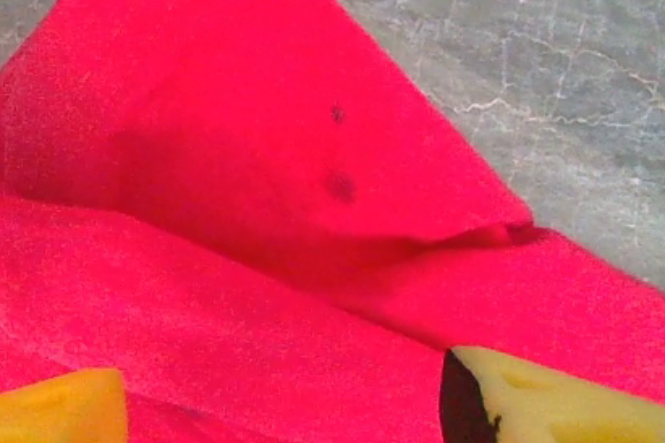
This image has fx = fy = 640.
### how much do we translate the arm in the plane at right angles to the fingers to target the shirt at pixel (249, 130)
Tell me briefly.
8 mm left and 6 mm up.

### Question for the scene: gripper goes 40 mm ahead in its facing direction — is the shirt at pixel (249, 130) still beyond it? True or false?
true

